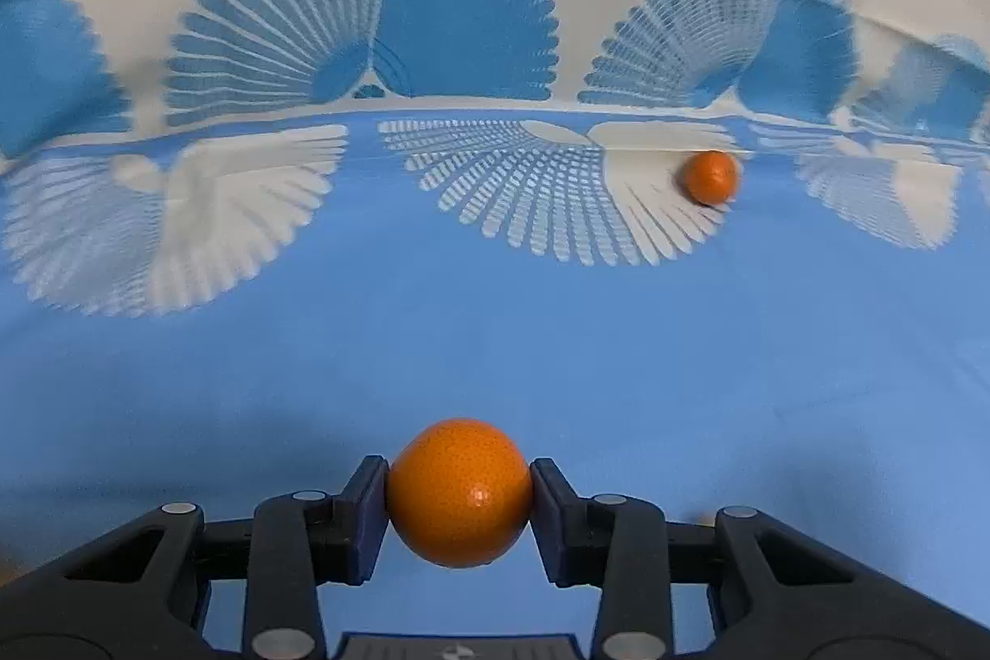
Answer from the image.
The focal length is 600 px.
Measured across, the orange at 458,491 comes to 35 mm.
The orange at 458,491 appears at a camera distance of 130 mm.
